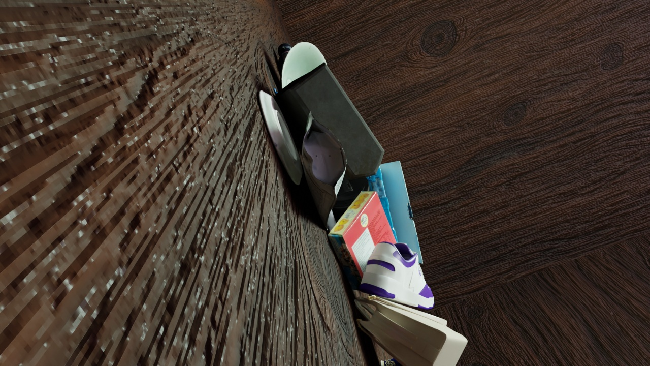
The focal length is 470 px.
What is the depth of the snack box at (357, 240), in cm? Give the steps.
Opposite edges: (375, 191), (354, 289)
Physical size ~ 19.8 cm
Size in the image = sqrt((375 - 354)**2 + (289 - 191)**2) = 100 px
Distance from the camera = focal length * physical size / size in the image = 470 * 19.8 / 100 = 93.1 cm
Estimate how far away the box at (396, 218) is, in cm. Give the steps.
Opposite edges: (396, 161), (420, 263)
Physical size ~ 24.0 cm
Size in the image = sqrt((420 - 396)**2 + (263 - 161)**2) = 105 px
Distance from the camera = focal length * physical size / size in the image = 470 * 24.0 / 105 = 107.4 cm
